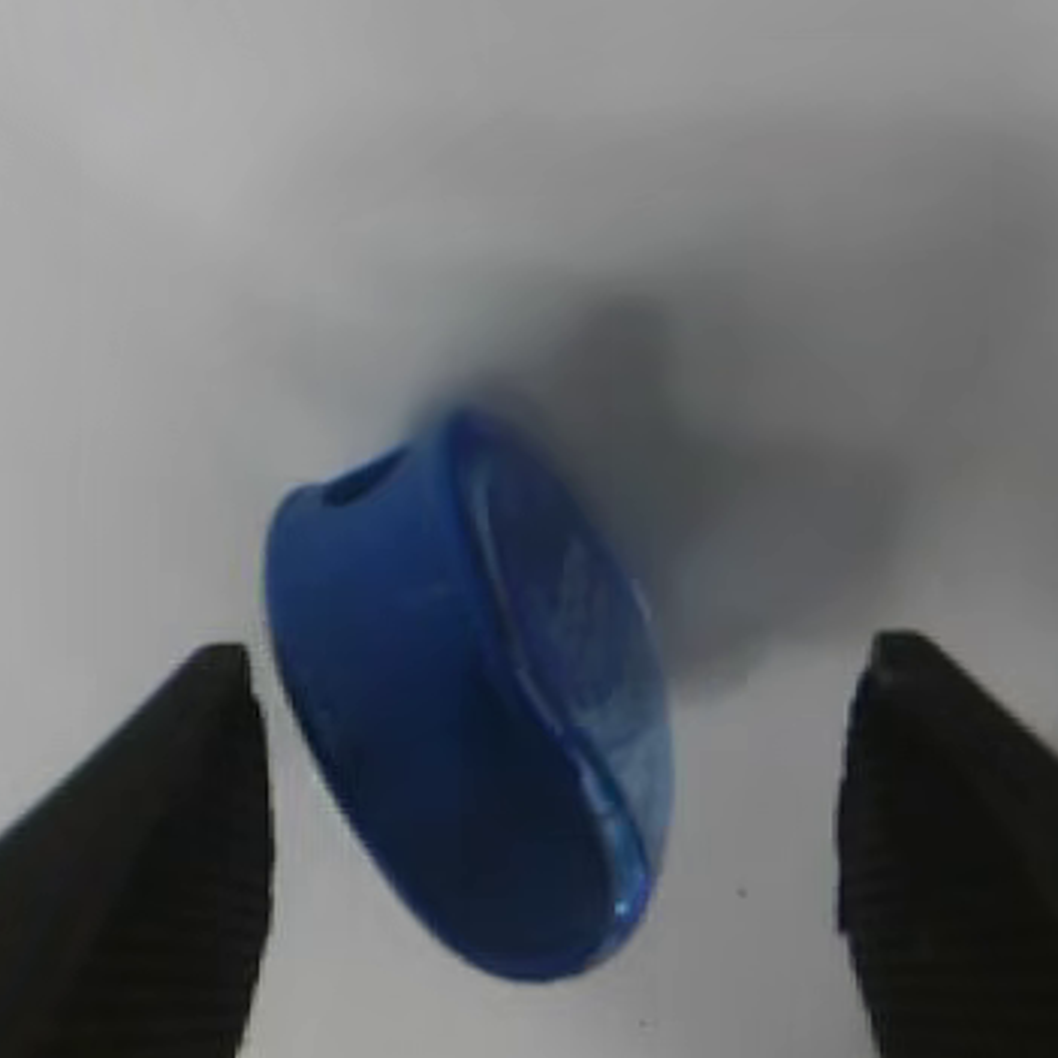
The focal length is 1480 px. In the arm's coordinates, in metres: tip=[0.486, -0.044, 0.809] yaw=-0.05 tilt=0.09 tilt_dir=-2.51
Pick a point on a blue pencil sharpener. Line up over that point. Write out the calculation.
Blue pencil sharpener: pixel (465, 646)
Going straight down, the gripper lands at: (547, 682)
Offset right in the image ≈ -0.006 m
Offset up in the image ≈ 0.013 m
Image right, in the arm's axes = (cos(yaw), sin(yaw)) = (cos(-0.05), sin(-0.05)) = (0.999, -0.050)
Image up, in the arm's axes = (-sin(yaw), cos(yaw)) = (0.050, 0.999)
Move = offset right · image right + offset up · image up = -0.006 · (0.999, -0.050) + 0.013 · (0.050, 0.999) = (-0.005, 0.013) m
Goal = tip + move = (0.486, -0.044) + (-0.005, 0.013) = (0.481, -0.031) m
Length of the move = √((-0.005)² + 0.013²) = 0.014 m
Already lined up (within 0.02 m)? 0.014 < 0.02, so yes
